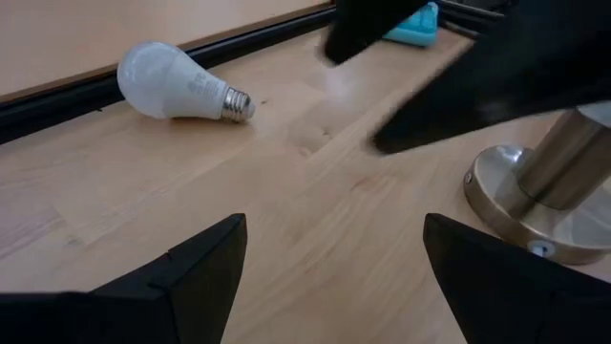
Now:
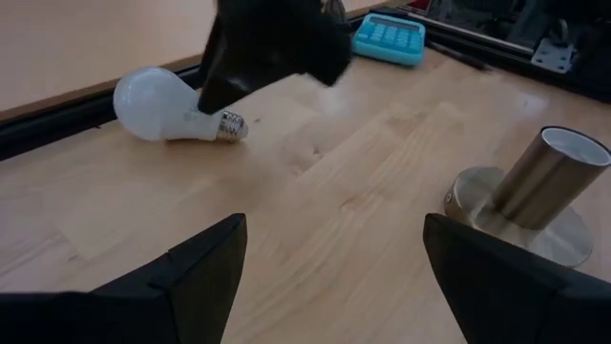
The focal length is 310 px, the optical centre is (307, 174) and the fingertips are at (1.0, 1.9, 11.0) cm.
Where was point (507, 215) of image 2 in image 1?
[533, 196]
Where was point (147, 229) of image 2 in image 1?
[151, 211]
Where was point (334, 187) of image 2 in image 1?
[345, 169]
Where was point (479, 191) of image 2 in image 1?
[502, 171]
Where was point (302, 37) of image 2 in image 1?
out of view
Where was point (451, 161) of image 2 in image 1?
[470, 141]
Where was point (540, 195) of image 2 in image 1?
[572, 172]
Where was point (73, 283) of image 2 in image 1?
[74, 268]
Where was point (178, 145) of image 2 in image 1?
[183, 126]
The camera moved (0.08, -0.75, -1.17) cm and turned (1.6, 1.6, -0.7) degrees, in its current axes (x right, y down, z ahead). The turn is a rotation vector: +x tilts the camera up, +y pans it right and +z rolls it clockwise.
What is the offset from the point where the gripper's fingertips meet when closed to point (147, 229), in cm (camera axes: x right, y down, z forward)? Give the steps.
Match in image 1: (151, 211)
Lens distortion: small, but the shift is too small to rely on once the turn is undone
Depth ≈ 18.2 cm
Right of the camera = (x − centre x) × depth ÷ focal length = (147 − 307) × 18.2 ÷ 310 = -9.4 cm
Down from the camera = (y − centre y) × depth ÷ focal length = (229 − 174) × 18.2 ÷ 310 = 3.2 cm
From the fingertips = (right, down, depth) − fingertips = (-9.4, 3.2, 18.2) − (1.0, 1.9, 11.0) = (-10.4, 1.3, 7.2) cm
Between the fingers? no
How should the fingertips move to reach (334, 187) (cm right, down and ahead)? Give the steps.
Match in image 1: (345, 169)
Lens distortion: small
Without the rotation = (345, 169) rotated by (-1.6, -1.6, 0.7) degrees = (336, 178)
Disparity in y = 178 − 187 = -9 px, too small to triangulate
Depth ≈ 23.9 cm
Right of the camera = (x − centre x) × depth ÷ focal length = (334 − 307) × 23.9 ÷ 310 = 2.1 cm
Down from the camera = (y − centre y) × depth ÷ focal length = (187 − 174) × 23.9 ÷ 310 = 1.0 cm
From the fingertips = (right, down, depth) − fingertips = (2.1, 1.0, 23.9) − (1.0, 1.9, 11.0) = (1.1, -0.9, 12.9) cm
Between the fingers? no
